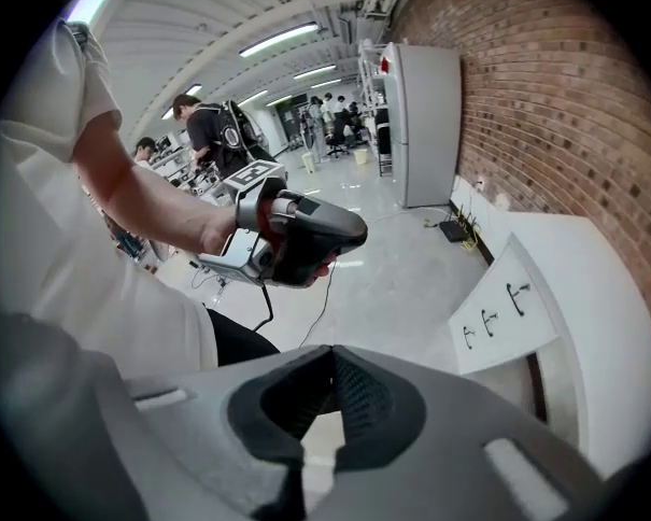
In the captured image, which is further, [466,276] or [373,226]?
[373,226]

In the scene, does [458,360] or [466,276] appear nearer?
[458,360]

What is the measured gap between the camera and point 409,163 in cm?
127.0

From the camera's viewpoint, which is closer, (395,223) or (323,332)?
(323,332)

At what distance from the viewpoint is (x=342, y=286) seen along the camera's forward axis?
3.905 ft

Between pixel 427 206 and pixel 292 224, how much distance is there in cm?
190.6

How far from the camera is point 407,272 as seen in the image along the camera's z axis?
1117 millimetres

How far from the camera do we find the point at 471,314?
0.567 m

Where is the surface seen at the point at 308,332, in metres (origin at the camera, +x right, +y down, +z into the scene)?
(-0.117, 0.474, 1.020)

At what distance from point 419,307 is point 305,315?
772 millimetres

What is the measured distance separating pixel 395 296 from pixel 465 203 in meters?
1.168

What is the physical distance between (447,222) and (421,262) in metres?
0.573

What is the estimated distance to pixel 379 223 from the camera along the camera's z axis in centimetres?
157.4

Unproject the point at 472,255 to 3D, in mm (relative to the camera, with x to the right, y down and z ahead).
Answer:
(1183, -47, 1025)

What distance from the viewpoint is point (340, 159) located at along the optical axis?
11.526 feet

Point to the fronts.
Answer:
[501,308]

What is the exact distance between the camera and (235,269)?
0.151 m

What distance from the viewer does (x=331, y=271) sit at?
131.5 cm
